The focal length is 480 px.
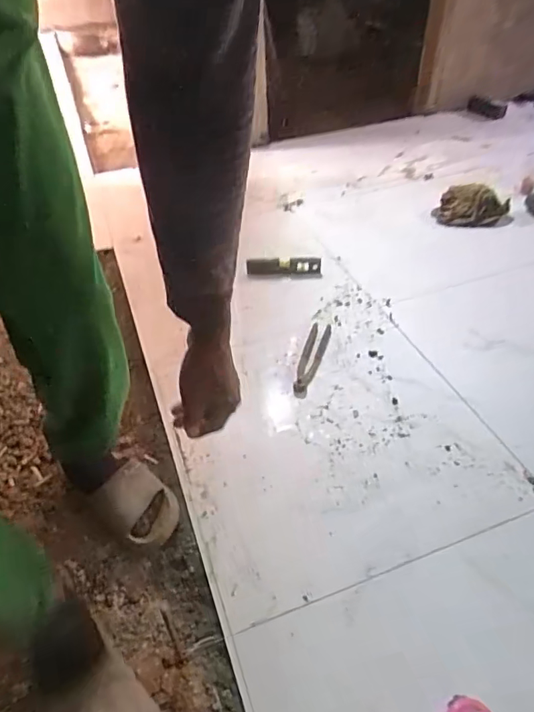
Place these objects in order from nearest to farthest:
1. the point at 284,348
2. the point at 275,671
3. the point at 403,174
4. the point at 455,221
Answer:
the point at 275,671 < the point at 284,348 < the point at 455,221 < the point at 403,174

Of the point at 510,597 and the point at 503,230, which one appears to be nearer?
the point at 510,597

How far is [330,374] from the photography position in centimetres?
108.1

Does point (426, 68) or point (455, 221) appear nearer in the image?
point (455, 221)

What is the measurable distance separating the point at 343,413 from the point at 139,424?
432 mm

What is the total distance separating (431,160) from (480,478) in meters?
1.587

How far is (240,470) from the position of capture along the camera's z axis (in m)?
0.911

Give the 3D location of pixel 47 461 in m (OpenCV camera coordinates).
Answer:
(-0.445, 0.214, 0.952)

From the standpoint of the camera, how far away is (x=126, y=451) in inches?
36.91

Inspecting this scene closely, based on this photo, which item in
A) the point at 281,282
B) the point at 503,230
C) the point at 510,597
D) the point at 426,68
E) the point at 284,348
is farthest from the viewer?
the point at 426,68

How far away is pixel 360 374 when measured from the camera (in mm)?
1074

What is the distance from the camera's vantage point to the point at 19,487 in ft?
3.075

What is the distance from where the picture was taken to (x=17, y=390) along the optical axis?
1103 mm

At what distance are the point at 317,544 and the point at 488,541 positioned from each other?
0.299 metres

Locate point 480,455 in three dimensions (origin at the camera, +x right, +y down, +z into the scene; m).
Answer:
(0.403, 0.188, 0.896)

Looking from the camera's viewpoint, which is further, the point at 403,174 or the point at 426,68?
the point at 426,68

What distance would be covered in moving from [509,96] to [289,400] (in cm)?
224.6

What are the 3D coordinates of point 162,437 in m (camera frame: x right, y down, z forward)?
(-0.217, 0.169, 0.979)

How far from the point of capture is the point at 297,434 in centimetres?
97.1

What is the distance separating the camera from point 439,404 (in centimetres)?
100.3

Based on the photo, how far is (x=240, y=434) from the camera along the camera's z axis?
990 mm

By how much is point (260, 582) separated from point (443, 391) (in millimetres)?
561

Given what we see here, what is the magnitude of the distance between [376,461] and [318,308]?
0.483 meters
